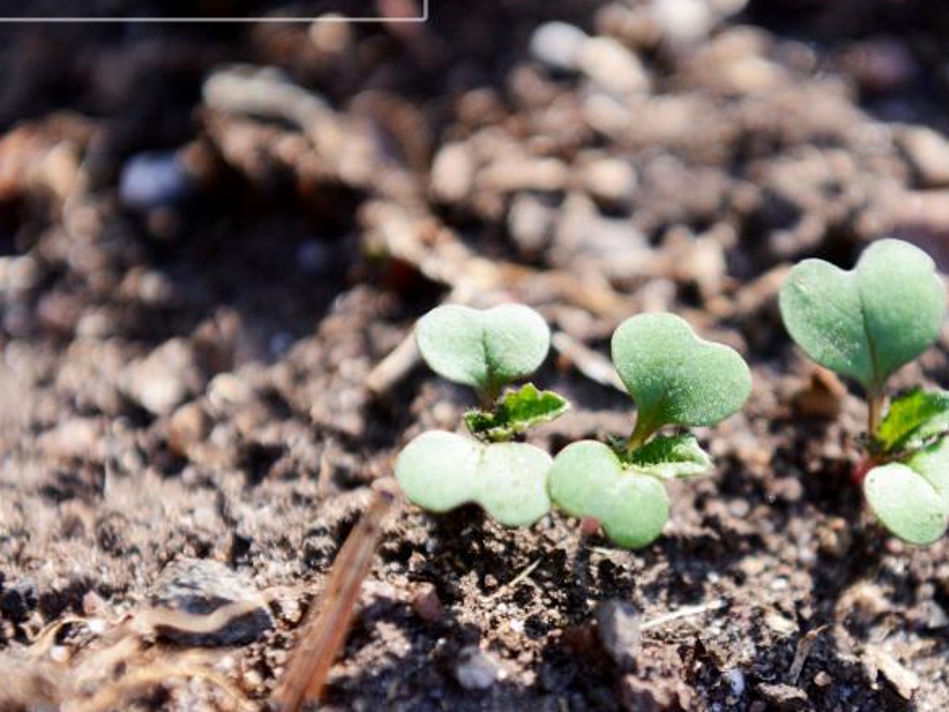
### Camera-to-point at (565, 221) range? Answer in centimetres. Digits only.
24

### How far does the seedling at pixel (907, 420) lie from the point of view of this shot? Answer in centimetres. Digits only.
21

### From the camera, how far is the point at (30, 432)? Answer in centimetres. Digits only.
23

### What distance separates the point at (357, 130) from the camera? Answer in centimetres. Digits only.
25

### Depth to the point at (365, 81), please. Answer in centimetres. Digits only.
26

